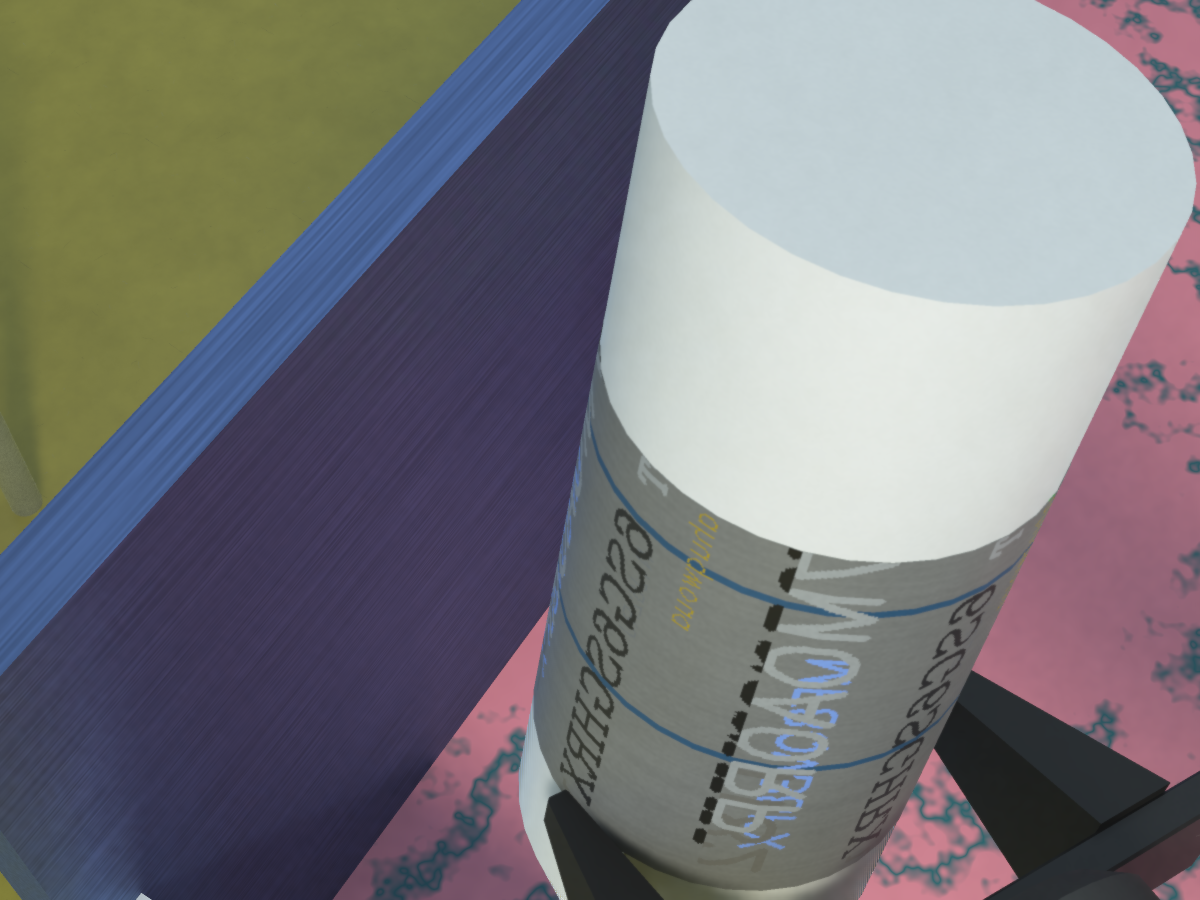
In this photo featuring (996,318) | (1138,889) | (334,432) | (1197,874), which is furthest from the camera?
(1197,874)

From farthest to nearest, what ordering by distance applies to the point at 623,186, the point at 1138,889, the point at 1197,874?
the point at 1197,874
the point at 623,186
the point at 1138,889

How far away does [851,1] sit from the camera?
212 millimetres

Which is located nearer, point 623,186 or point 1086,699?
point 623,186

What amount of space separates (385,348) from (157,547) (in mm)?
86

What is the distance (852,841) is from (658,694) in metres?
0.044

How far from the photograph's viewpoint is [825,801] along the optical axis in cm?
24.7

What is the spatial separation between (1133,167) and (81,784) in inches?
12.44

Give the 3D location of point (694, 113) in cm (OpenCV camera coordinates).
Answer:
(1.0, -3.5, 19.4)

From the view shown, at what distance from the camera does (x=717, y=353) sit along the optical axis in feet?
0.641

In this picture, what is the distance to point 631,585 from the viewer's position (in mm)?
229

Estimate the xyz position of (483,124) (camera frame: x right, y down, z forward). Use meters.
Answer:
(-0.029, -0.082, 0.466)

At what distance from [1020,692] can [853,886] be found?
411 millimetres

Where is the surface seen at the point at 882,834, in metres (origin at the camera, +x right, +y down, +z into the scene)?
(0.041, 0.056, 0.269)

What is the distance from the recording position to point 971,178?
19.3 centimetres

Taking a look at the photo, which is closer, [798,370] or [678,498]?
[798,370]

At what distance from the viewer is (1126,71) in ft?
0.690

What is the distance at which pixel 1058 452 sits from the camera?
8.14 inches

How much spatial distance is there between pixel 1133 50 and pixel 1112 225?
71.0cm

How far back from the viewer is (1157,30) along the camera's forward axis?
86.1 centimetres

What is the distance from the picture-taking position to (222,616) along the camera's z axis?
45.8 cm

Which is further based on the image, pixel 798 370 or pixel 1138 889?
pixel 1138 889

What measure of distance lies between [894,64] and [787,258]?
0.037m
